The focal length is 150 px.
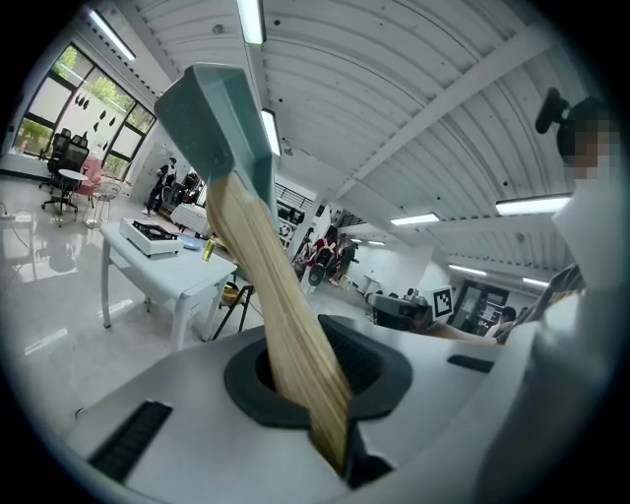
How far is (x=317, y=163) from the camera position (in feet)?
10.63

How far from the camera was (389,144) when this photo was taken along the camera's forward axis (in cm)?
164.2

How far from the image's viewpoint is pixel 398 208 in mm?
3274

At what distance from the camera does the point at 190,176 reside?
4811mm

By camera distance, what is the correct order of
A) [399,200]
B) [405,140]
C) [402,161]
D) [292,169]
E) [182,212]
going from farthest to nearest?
1. [292,169]
2. [399,200]
3. [182,212]
4. [402,161]
5. [405,140]

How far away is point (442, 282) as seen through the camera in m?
4.09

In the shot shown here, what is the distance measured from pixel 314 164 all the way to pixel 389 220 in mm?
2793

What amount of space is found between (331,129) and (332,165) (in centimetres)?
101.6

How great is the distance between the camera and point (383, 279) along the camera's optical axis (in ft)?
17.82

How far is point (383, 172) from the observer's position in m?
2.41

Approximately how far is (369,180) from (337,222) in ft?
12.54

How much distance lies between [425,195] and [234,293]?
3.35m

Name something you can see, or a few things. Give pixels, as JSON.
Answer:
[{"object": "stove", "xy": [153, 235]}]

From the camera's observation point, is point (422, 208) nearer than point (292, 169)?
Yes

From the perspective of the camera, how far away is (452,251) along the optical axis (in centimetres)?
368.5

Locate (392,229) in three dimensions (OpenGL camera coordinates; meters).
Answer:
(2.641, 0.634, -4.635)

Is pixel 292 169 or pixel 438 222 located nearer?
pixel 438 222

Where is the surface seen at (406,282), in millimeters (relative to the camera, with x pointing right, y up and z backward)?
(3097, -1123, -4455)
